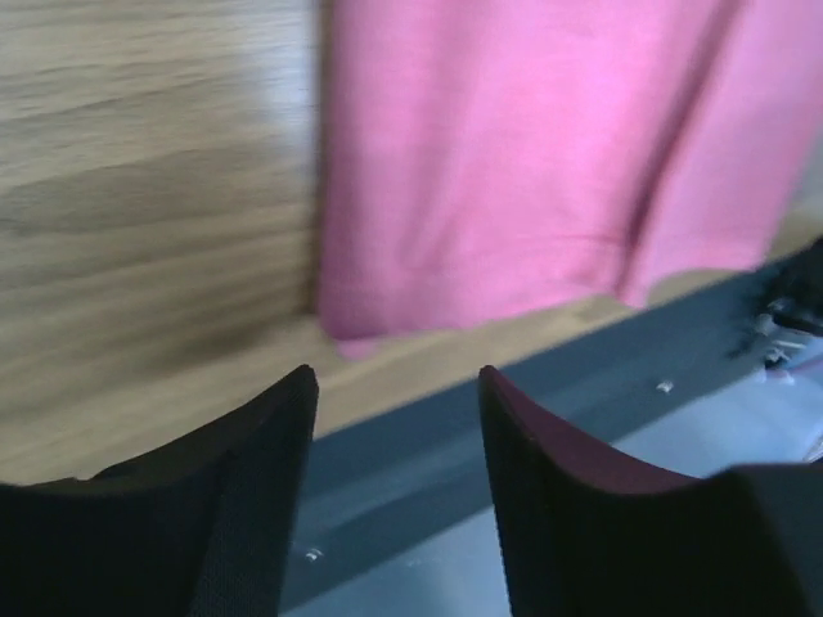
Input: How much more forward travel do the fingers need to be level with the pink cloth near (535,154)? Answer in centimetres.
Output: Approx. 6.9 centimetres.
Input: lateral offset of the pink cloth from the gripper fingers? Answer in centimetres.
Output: For the pink cloth: 4.7 centimetres right.
